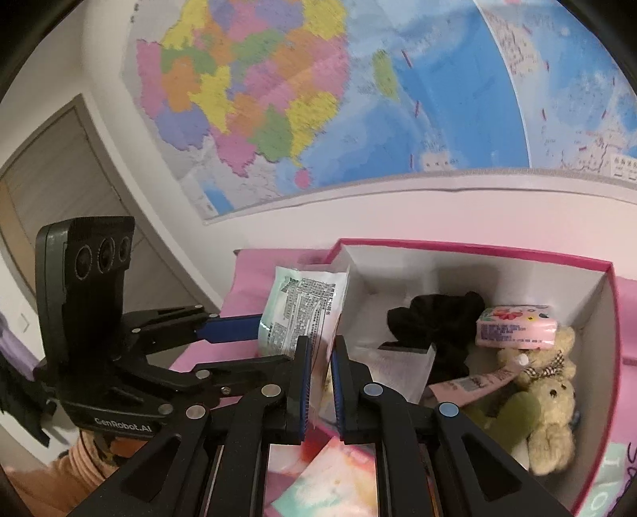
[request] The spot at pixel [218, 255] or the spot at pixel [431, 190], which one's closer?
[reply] Looking at the spot at pixel [431, 190] and the spot at pixel [218, 255], what sits nearer the lens is the spot at pixel [431, 190].
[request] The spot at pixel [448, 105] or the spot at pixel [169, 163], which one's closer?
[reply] Looking at the spot at pixel [169, 163] and the spot at pixel [448, 105], what sits nearer the lens is the spot at pixel [448, 105].
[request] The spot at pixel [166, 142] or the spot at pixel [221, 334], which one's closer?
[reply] Looking at the spot at pixel [221, 334] and the spot at pixel [166, 142], what sits nearer the lens is the spot at pixel [221, 334].
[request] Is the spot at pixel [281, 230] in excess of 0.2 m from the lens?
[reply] Yes
